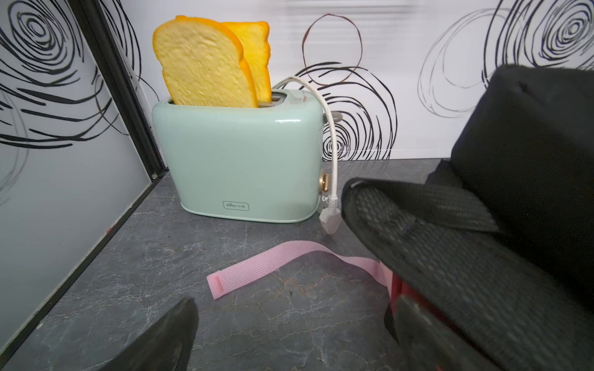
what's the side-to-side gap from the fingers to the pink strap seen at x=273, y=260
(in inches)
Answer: Left: 1.1 inches
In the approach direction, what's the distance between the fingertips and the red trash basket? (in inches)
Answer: Not found
